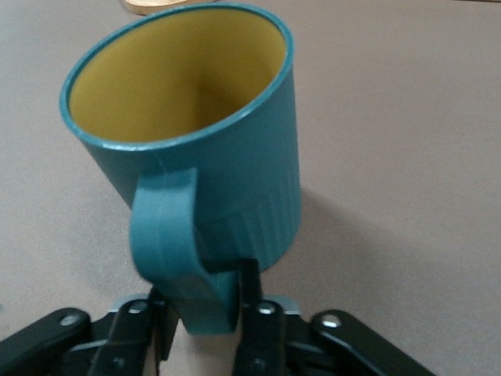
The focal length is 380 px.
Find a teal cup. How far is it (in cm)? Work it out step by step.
Location: (178, 104)
Endpoints: (147, 17), (269, 265)
Span in the image = sqrt((269 - 147)^2 + (265 - 17)^2) = 276 px
Physical span ≈ 11.8 cm
Depth = focal length * physical span / span in the image = 380 * 11.8 / 276 = 16.2 cm
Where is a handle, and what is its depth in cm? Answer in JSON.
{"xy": [203, 296], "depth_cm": 11.2}
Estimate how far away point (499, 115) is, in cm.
21.1
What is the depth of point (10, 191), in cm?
24.8
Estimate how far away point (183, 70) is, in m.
0.17
